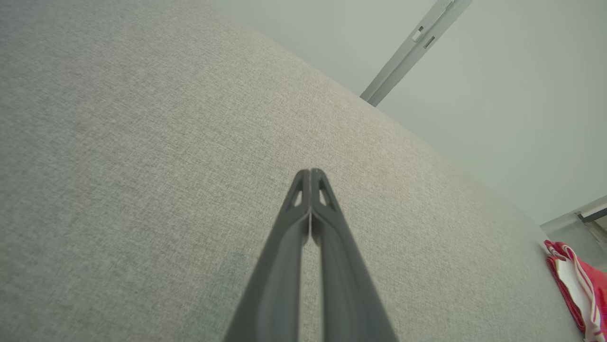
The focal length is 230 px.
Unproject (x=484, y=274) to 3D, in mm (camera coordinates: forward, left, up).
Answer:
(263, -213, -132)

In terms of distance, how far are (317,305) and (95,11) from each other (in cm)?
34.0

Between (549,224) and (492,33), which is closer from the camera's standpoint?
(492,33)

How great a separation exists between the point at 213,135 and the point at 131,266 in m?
0.109

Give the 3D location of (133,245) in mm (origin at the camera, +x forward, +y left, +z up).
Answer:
(127, 95, -47)

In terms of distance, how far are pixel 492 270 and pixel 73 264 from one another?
15.63 inches

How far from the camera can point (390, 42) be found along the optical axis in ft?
2.103

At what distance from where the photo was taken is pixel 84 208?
12.4cm

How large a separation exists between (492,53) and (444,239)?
62.8 cm

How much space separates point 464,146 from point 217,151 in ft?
2.972

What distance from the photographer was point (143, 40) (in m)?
0.225

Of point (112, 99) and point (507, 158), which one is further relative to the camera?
point (507, 158)

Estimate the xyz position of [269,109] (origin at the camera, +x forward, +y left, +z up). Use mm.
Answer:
(249, 36, 57)

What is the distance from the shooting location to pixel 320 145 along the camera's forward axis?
0.255 meters

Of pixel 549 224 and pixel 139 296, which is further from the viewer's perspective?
pixel 549 224

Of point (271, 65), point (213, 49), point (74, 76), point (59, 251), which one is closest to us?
point (59, 251)

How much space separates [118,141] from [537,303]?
50.3cm

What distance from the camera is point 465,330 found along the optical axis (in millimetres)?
202

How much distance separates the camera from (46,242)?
0.109m

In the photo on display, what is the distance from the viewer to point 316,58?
70.1cm

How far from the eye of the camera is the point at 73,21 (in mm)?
199

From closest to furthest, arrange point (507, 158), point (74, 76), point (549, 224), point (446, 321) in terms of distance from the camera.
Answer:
point (74, 76) < point (446, 321) < point (507, 158) < point (549, 224)

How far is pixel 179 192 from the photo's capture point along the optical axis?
0.505 feet
